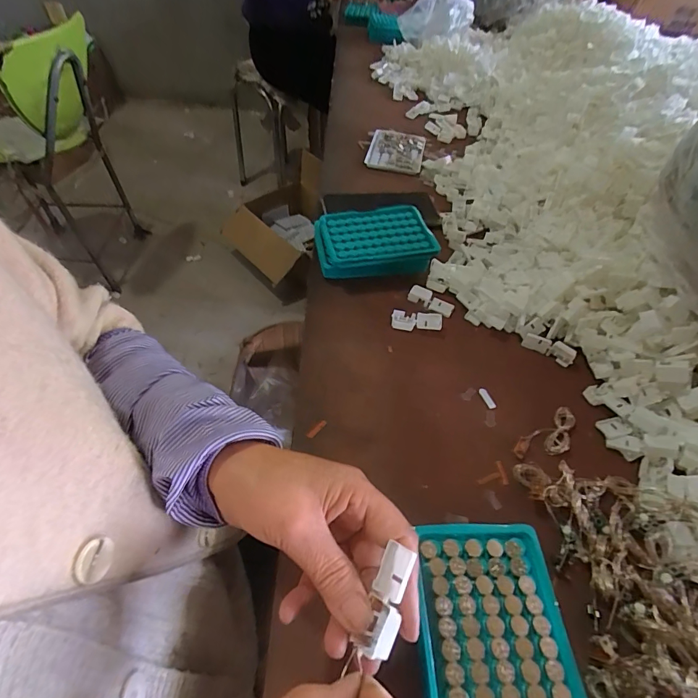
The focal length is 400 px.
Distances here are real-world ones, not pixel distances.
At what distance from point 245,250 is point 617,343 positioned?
145.5cm

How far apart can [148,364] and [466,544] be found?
27.9 centimetres

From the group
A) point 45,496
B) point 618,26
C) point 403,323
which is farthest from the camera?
point 618,26

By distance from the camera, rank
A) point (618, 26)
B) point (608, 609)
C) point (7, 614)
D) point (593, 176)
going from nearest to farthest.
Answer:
point (7, 614), point (608, 609), point (593, 176), point (618, 26)

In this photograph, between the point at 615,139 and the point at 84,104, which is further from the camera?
the point at 84,104

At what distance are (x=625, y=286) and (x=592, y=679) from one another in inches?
14.55

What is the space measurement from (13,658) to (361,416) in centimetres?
27.2

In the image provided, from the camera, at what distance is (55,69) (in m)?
1.10

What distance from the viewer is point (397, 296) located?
495 millimetres

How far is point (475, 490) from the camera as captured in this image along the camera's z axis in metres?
0.35

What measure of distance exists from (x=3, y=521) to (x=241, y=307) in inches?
56.62

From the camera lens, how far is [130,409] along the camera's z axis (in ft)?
0.94

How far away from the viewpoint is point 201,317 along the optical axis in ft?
5.30

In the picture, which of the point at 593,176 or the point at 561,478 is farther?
the point at 593,176

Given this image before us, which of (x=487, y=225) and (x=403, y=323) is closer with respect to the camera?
(x=403, y=323)

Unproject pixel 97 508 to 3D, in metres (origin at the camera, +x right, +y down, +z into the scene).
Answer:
(-0.139, 0.088, 0.224)

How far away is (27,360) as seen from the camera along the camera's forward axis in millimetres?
206

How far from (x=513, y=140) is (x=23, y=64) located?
1261mm

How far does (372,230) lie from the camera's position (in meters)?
0.51

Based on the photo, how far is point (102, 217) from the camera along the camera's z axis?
1.78m

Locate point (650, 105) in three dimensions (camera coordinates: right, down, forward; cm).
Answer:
(49.0, -39.6, 65.6)

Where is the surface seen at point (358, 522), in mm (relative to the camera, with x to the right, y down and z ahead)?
(6, 106, 247)

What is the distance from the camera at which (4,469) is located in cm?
18.6
